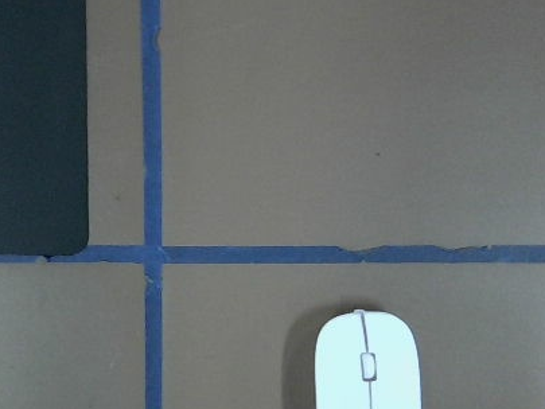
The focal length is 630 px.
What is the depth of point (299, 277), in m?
0.351
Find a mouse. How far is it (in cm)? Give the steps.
Position in the image: (366, 355)
Edge pixels: (316, 401), (420, 401)
Size in the image = 420 - 316 = 104 px
Actual size ≈ 5.7 cm
Depth = focal length × actual size / size in the image = 630 × 5.7 / 104 = 34.5 cm
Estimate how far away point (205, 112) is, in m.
0.330
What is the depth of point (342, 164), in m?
0.337
